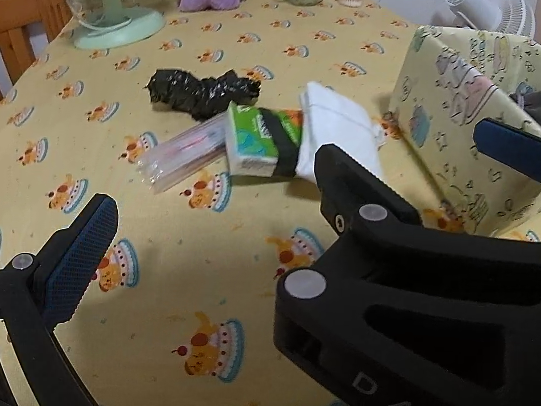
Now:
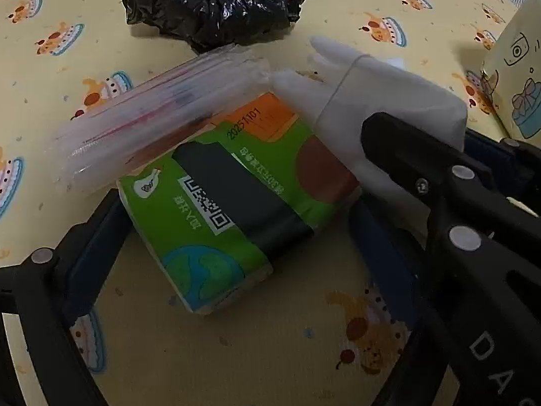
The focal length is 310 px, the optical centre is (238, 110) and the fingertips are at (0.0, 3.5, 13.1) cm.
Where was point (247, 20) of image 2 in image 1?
[224, 98]
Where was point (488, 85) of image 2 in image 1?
[395, 119]
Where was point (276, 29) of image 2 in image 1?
[243, 102]
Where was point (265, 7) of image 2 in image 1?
[235, 90]
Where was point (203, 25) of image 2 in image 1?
[198, 102]
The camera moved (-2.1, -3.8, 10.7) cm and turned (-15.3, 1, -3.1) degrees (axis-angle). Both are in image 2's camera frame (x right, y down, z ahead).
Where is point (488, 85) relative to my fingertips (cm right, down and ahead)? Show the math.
In image 1: (395, 119)
Lens distortion: too large to triangulate
Depth ≈ 15.5 cm
Right of the camera ≈ 16.6 cm
Down from the camera ≈ -1.6 cm
Offset = (right, down, depth) - fingertips = (16.6, -1.6, 15.5) - (0.0, 3.5, 13.1) = (16.6, -5.1, 2.4) cm
Between the fingers? no
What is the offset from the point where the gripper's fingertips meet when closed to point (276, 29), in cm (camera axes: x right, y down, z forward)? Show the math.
In image 1: (243, 102)
Lens distortion: small
Corrected for the turn = (243, 102) rotated by (15.3, -1, 3.1) degrees = (240, 17)
Parallax in x = 240 - 276 = -36 px
Pixels from centre = 240 - 238 = 2 px
Depth = (focal length · move right - pixels from centre · move ahead) / parallax = (310 · (-2.1) - 2 · 10.7) / (-36) = (-651 - 21.4) / (-36) = -672.4 / (-36) = 18.7 cm
Right of the camera = (x - centre x) · depth / focal length = (276 - 238) · 18.7 / 310 = 2.3 cm
Down from the camera = (y - centre y) · depth / focal length = (29 - 110) · 18.7 / 310 = -4.9 cm
Offset = (right, down, depth) - fingertips = (2.3, -4.9, 18.7) - (0.0, 3.5, 13.1) = (2.3, -8.4, 5.6) cm
Between the fingers? no
